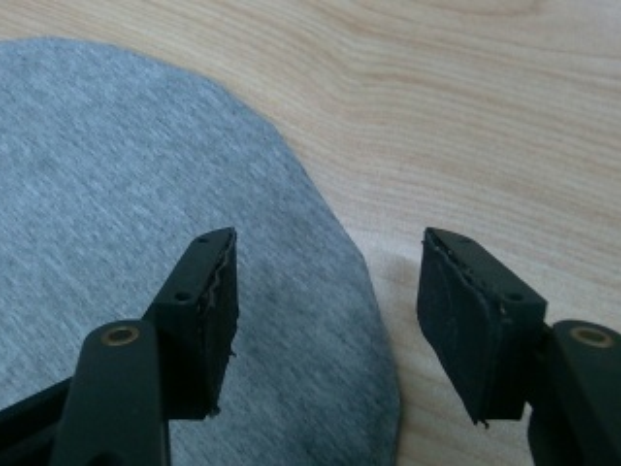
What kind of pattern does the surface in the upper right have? Light wood grain
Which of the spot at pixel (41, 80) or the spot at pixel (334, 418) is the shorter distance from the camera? The spot at pixel (334, 418) is closer.
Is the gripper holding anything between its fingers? No, the fingers are open
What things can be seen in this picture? A grey-blue fabric item with a curved edge, a light wood-grain surface and two black gripper fingers.
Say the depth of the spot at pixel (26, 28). About 14.6cm.
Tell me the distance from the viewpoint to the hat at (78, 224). 12.5cm or so.
